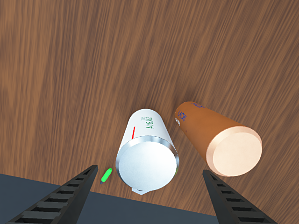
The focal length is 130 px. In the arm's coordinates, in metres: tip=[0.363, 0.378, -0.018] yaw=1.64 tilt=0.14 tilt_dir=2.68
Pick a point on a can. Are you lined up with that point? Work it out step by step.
Can: at (146, 153)
Spot straight below the gripper: (149, 156)
Error right in the image ~ -0.002 m
Error up in the image ~ 0.004 m
Image right, in the arm's axes = (cos(yaw), sin(yaw)) = (cos(1.64), sin(1.64)) = (-0.069, 0.998)
Image up, in the arm's axes = (-sin(yaw), cos(yaw)) = (-0.998, -0.069)
Move = error right * image right + error up * image up = -0.002 * (-0.069, 0.998) + 0.004 * (-0.998, -0.069) = (-0.004, -0.002) m
Target = tip + move = (0.363, 0.378) + (-0.004, -0.002) = (0.359, 0.376) m
Length of the move = sqrt((-0.004)**2 + (-0.002)**2) = 0.004 m
Lined up (within 0.02 m)? 0.004 < 0.02, so yes
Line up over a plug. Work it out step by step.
Plug: at (106, 175)
Spot straight below the gripper: (149, 156)
Error right in the image ~ -0.078 m
Error up in the image ~ -0.120 m
Image right, in the arm's axes = (cos(yaw), sin(yaw)) = (cos(1.64), sin(1.64)) = (-0.069, 0.998)
Image up, in the arm's axes = (-sin(yaw), cos(yaw)) = (-0.998, -0.069)
Move = error right * image right + error up * image up = -0.078 * (-0.069, 0.998) + (-0.120) * (-0.998, -0.069) = (0.125, -0.070) m
Target = tip + move = (0.363, 0.378) + (0.125, -0.070) = (0.488, 0.308) m
Length of the move = sqrt(0.125**2 + (-0.070)**2) = 0.143 m
Lined up before the move (within 0.02 m)? 0.143 >= 0.02, so no
